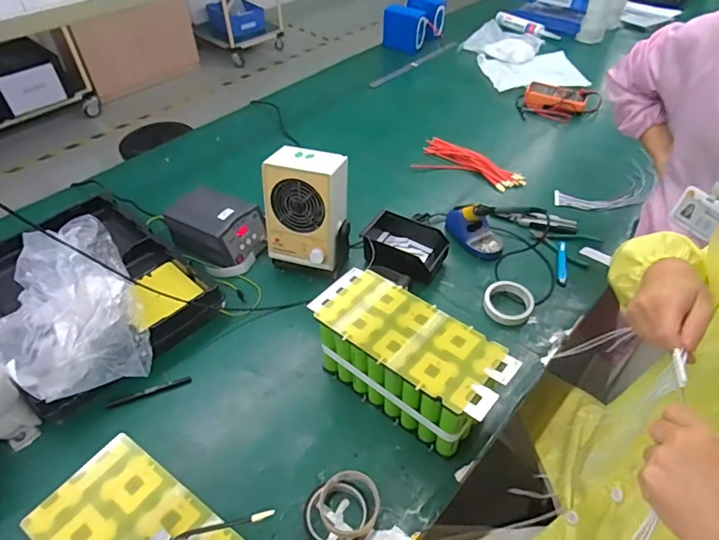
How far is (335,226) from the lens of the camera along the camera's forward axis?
0.942 m

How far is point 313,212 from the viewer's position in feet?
3.004

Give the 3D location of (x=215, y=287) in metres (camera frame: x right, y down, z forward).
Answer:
(-0.273, 0.034, 0.908)

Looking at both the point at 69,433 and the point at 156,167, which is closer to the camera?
the point at 69,433

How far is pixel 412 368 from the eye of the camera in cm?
68.8

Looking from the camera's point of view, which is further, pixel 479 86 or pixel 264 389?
pixel 479 86

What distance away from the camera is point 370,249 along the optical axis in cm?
98.4

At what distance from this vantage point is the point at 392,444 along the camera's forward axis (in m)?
0.757

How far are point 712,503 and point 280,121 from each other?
4.471 feet

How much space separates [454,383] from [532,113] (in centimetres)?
115.1

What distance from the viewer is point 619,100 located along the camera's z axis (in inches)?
41.84

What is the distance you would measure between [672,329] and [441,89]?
1306 millimetres

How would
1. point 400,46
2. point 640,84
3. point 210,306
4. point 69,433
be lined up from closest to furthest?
point 69,433, point 210,306, point 640,84, point 400,46

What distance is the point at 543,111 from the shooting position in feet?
4.987

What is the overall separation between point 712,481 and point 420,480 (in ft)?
1.352

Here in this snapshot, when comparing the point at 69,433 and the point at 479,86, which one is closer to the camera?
the point at 69,433

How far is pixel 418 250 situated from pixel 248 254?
0.368 metres

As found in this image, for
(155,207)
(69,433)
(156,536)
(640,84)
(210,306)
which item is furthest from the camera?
(155,207)

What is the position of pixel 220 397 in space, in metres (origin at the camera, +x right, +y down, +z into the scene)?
(-0.243, 0.222, 0.837)

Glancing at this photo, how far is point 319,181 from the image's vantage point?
2.898 feet

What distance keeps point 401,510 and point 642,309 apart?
41.8 cm

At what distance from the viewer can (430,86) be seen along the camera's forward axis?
5.379 ft

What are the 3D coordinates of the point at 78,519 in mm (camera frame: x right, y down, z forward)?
(-319, 284, 545)
